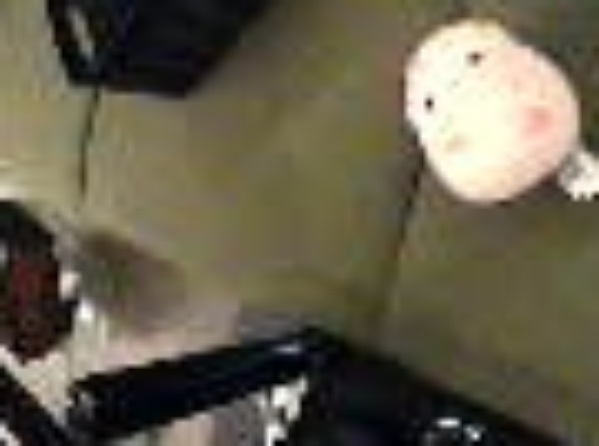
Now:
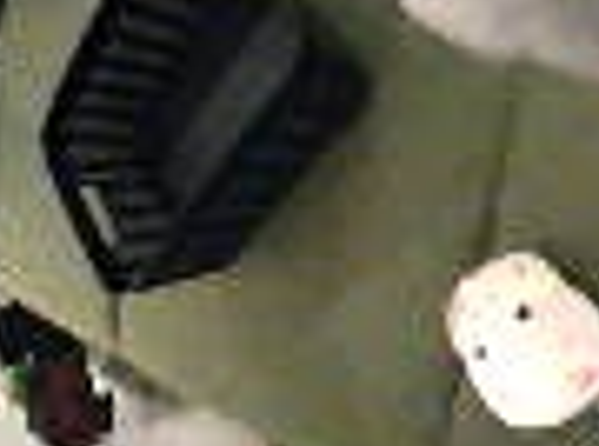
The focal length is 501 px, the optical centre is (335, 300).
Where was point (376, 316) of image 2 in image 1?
[336, 123]
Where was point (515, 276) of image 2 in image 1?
[471, 30]
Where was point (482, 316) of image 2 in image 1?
[433, 65]
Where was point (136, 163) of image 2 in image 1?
out of view
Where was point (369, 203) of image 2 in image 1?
[342, 12]
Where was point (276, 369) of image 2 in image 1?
[230, 193]
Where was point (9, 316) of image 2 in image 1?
out of view
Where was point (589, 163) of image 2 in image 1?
out of view
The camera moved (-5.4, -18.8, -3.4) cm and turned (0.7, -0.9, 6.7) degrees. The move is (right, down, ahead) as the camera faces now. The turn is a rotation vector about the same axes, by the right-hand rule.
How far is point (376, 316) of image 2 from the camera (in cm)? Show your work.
Same point in image 1: (336, 123)
Lens distortion: too large to triangulate
Depth ≈ 52.4 cm
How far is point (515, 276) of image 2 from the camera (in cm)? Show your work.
Same point in image 1: (471, 30)
Lens distortion: too large to triangulate
Depth ≈ 37.0 cm
